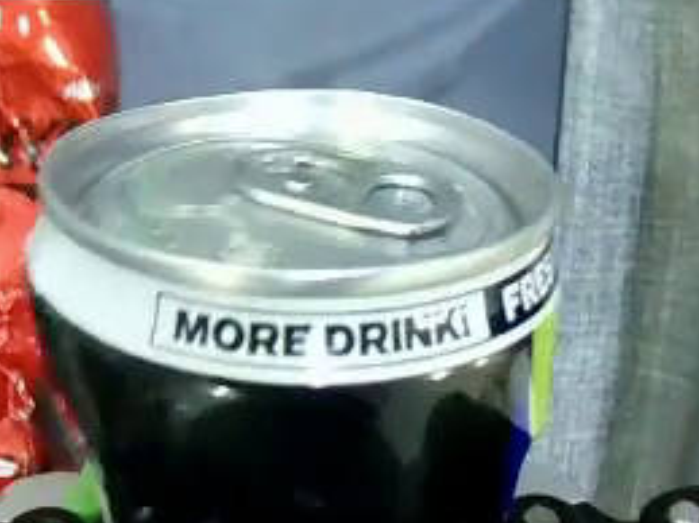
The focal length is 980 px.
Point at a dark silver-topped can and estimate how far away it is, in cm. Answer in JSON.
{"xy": [290, 287], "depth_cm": 9.6}
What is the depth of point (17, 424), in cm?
20.8
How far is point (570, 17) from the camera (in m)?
0.25
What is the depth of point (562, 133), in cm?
24.7
